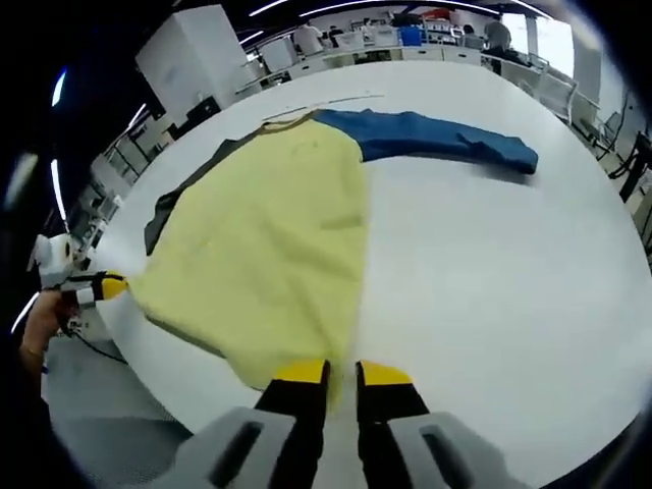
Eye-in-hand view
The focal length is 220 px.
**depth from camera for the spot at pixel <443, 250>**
About 141 mm.

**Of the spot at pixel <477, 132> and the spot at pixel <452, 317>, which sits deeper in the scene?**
The spot at pixel <477, 132>.

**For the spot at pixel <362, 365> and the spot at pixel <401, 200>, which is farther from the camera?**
The spot at pixel <401, 200>.

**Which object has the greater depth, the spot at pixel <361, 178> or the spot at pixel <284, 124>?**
The spot at pixel <284, 124>.

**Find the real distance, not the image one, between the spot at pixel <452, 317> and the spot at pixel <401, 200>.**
About 106 mm.

